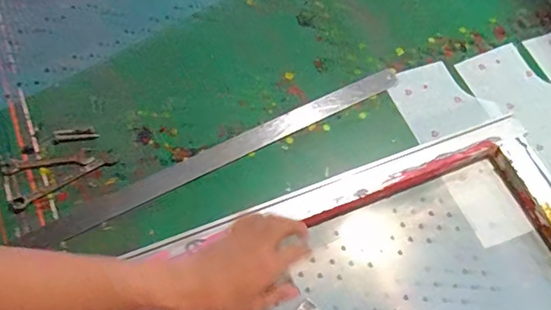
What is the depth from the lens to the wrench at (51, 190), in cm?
61.7
